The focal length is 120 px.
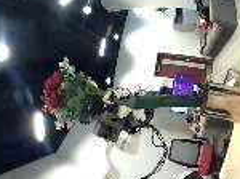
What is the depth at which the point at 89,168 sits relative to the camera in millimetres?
2176

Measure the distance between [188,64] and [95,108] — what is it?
14.737 ft

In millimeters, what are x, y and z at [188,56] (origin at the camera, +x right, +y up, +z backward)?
(2352, 1299, -3949)

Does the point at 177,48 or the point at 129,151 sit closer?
the point at 129,151

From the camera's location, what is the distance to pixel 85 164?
2.313 meters

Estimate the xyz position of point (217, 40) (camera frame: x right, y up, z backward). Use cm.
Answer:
(238.8, 145.8, -249.4)

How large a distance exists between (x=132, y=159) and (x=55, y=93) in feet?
7.868

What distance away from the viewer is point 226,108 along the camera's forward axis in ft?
0.758

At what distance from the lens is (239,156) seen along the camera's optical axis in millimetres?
319

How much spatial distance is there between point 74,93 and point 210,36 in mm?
3730

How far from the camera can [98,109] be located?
0.392m

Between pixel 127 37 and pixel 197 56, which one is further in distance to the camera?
pixel 127 37

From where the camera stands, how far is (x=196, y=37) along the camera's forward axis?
3.843m

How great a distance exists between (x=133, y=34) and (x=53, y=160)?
196.82 inches

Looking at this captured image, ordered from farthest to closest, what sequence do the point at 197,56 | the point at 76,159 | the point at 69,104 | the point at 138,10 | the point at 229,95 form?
the point at 138,10
the point at 197,56
the point at 76,159
the point at 69,104
the point at 229,95

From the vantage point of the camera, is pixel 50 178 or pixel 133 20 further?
pixel 133 20

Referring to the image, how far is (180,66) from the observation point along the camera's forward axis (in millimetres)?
4125

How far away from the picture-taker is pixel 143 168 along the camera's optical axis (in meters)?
1.985

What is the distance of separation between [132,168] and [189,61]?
3.985 m

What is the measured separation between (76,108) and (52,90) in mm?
90

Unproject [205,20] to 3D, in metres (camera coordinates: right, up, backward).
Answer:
(2.007, 1.953, -2.469)

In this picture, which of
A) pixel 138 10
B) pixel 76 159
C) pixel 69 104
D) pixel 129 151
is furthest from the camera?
pixel 138 10

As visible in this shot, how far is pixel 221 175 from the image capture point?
0.406m
